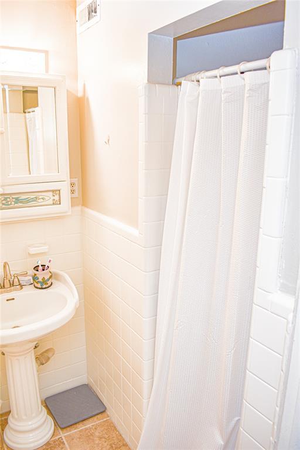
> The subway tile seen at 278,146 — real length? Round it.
0.2 metres
